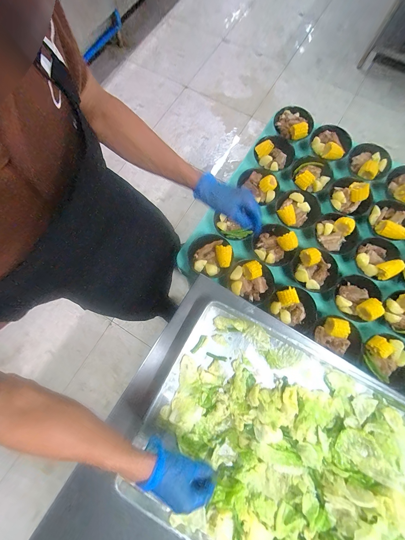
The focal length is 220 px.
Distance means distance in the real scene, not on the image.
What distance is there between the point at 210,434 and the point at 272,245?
53.0 centimetres

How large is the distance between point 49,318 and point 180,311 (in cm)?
117.8

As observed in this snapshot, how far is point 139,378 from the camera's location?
0.57 meters

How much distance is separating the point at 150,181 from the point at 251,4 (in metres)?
1.60

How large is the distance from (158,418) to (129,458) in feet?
0.49

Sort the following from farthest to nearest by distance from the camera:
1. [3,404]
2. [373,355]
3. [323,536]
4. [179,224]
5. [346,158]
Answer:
[179,224] > [346,158] > [373,355] > [323,536] > [3,404]

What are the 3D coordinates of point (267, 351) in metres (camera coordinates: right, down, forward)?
(0.159, 0.199, 0.547)

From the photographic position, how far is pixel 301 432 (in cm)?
49.3

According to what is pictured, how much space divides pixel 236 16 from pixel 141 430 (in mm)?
2352

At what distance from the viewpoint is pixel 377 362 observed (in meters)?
0.63

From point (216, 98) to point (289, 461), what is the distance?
2.00 meters

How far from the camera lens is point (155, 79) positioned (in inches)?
65.03

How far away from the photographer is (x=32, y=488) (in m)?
1.19

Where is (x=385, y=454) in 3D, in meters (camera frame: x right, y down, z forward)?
(0.377, 0.380, 0.462)

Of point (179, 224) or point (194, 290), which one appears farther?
point (179, 224)

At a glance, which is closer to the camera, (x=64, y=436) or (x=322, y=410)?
(x=64, y=436)

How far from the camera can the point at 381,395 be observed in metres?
0.51

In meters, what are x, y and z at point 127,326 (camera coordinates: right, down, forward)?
(-0.463, 0.347, 1.390)

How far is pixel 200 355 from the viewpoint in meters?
0.55

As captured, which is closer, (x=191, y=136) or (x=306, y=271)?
(x=306, y=271)

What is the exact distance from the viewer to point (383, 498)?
1.411 feet

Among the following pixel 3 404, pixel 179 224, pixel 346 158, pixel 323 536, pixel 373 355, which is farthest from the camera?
pixel 179 224

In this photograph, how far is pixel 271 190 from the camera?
743 millimetres
